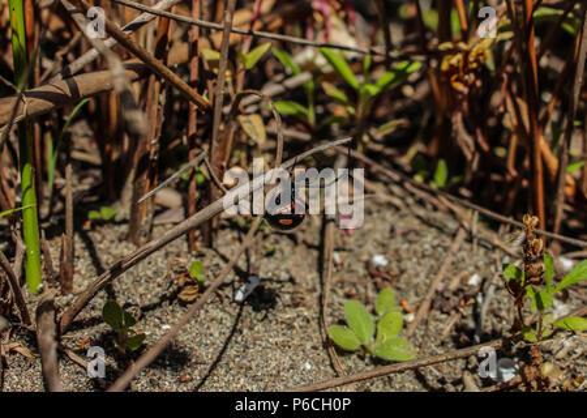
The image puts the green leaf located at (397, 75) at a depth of 20.7 centimeters.
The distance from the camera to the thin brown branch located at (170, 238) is 15.9 centimeters.
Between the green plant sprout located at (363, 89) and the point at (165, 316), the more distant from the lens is the green plant sprout located at (363, 89).
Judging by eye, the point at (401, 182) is 22.5 centimeters from the camera.
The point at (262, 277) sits 19.6 centimeters from the camera.
